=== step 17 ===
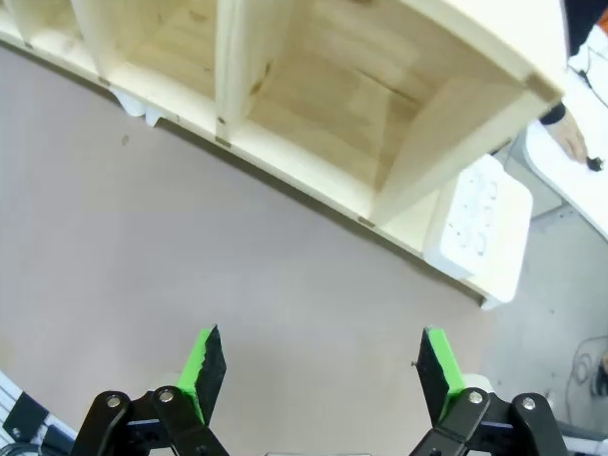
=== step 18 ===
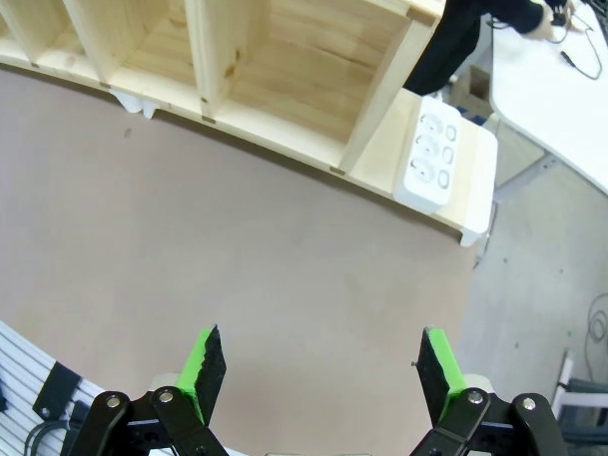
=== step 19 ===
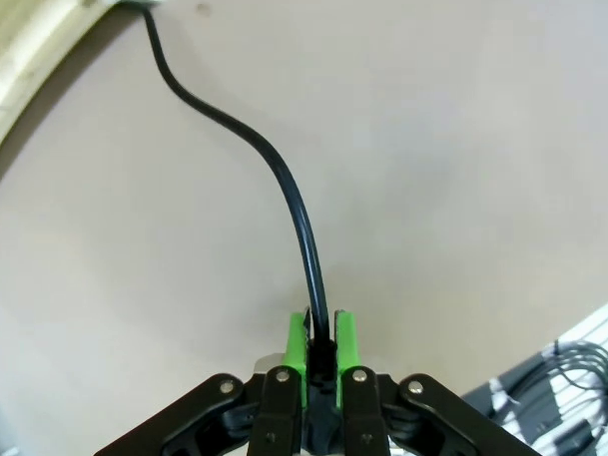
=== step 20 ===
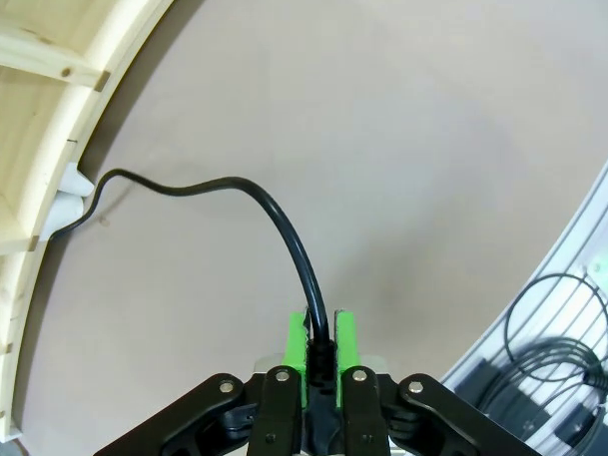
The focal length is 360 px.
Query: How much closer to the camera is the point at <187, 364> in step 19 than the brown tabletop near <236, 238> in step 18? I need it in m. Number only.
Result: 0.22
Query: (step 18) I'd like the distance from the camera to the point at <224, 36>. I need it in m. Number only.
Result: 0.37
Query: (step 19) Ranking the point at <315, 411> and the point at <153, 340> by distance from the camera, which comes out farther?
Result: point at <153, 340>
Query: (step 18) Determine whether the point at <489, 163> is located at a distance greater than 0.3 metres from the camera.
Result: Yep
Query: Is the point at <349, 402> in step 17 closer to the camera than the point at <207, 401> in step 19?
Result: Nope
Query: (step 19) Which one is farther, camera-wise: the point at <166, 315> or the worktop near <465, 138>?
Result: point at <166, 315>
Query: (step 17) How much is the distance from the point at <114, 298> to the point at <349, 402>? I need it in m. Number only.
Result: 0.32
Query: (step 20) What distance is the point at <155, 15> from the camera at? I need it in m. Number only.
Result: 0.27
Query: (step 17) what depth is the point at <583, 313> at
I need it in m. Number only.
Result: 1.66
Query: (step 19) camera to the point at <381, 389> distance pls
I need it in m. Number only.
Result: 0.10
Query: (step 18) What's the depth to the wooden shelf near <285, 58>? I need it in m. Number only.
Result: 0.51
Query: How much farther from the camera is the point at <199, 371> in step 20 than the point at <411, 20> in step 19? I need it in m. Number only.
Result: 0.12
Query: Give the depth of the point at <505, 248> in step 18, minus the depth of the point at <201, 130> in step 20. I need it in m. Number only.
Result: 1.25
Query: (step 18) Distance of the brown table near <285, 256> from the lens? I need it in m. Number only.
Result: 0.50
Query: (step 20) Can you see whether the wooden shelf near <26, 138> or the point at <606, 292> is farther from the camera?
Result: point at <606, 292>
